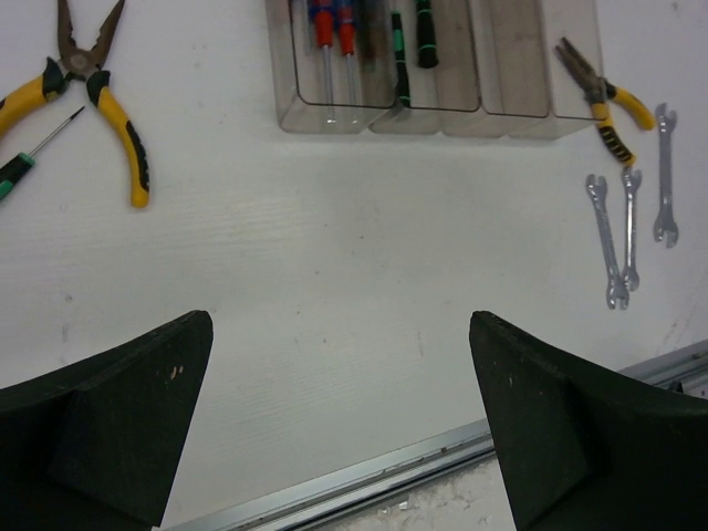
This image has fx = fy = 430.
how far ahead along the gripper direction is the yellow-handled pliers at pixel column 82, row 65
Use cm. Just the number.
20.1
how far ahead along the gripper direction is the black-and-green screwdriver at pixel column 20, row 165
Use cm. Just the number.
13.7
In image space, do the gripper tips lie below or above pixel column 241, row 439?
above
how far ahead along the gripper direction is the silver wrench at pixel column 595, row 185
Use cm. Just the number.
29.8
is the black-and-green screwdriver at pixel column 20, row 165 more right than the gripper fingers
nope
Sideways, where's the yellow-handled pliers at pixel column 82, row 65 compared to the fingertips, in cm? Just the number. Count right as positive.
-17.5
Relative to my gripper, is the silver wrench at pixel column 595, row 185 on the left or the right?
right
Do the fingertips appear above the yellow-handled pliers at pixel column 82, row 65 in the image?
nope
